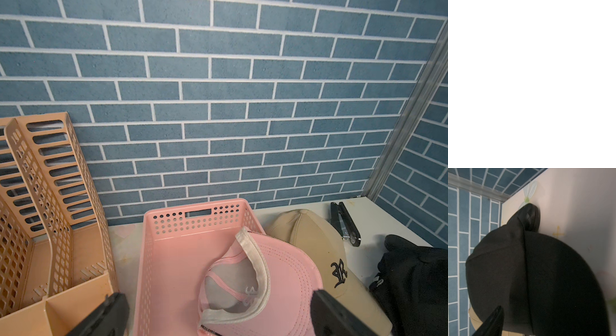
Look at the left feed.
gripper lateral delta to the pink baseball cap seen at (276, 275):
right 9.5 centimeters
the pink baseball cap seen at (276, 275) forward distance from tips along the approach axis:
15.6 centimeters
